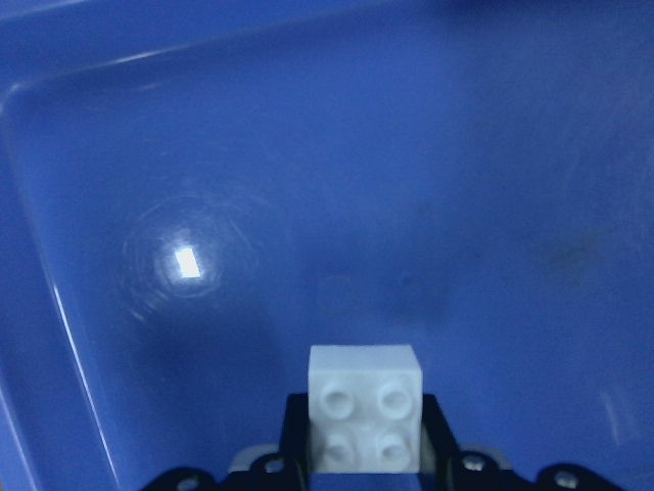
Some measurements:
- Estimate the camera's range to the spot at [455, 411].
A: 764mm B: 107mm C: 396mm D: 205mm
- D
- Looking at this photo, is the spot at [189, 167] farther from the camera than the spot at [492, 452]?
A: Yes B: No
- A
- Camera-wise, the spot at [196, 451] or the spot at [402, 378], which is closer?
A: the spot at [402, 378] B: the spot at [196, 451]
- A
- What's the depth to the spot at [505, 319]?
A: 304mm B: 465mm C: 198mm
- C
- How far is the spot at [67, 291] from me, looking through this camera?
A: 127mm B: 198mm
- B
